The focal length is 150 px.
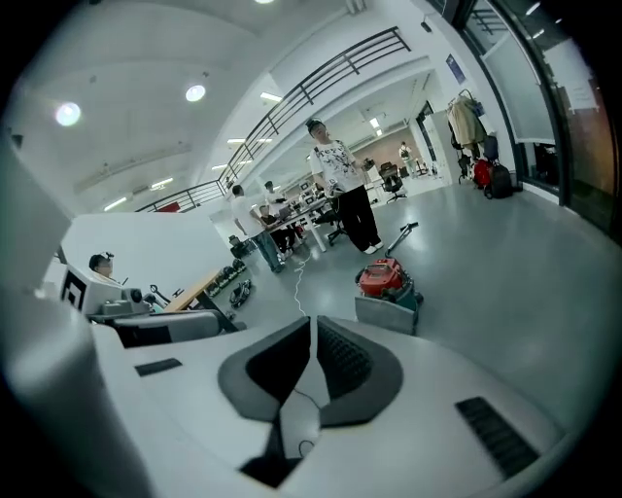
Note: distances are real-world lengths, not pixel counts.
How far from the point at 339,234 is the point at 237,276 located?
312.8cm

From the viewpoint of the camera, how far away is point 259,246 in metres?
2.791

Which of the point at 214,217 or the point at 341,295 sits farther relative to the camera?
the point at 214,217

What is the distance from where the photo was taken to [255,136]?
389.0cm

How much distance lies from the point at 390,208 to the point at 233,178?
19.829 ft

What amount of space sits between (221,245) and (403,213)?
4771 mm

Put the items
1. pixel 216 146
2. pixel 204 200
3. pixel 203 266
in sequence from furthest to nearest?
pixel 204 200, pixel 216 146, pixel 203 266

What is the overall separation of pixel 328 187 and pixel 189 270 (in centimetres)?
389.7

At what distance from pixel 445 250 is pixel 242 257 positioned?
689.3cm

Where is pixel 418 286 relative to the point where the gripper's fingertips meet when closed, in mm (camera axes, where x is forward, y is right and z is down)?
(899, 862, 285)

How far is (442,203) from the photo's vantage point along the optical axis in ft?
6.236

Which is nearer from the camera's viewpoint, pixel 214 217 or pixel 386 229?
pixel 386 229

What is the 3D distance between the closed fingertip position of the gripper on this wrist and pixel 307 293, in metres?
1.692

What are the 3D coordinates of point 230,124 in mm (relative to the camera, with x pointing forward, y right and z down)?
(4006, -2914, -4335)

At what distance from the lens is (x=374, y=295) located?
71.5cm

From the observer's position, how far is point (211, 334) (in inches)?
4.01

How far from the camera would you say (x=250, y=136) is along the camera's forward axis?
13.124 feet

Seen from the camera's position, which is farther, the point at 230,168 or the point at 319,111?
the point at 230,168

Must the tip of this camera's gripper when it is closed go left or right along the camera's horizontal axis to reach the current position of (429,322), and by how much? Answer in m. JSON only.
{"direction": "right", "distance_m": 0.751}

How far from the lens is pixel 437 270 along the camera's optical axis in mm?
1000

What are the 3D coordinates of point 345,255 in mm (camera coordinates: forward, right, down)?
(2112, 493, 160)

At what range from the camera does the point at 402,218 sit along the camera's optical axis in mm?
2214

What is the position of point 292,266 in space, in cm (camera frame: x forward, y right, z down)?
(273.8, -37.3, 40.8)

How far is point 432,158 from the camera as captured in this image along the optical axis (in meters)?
4.983

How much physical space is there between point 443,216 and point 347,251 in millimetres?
1482

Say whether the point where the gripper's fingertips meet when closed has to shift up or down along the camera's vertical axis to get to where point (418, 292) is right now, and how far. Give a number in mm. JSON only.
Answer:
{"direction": "down", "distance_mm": 290}

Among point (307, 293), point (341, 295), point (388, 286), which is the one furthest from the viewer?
point (307, 293)
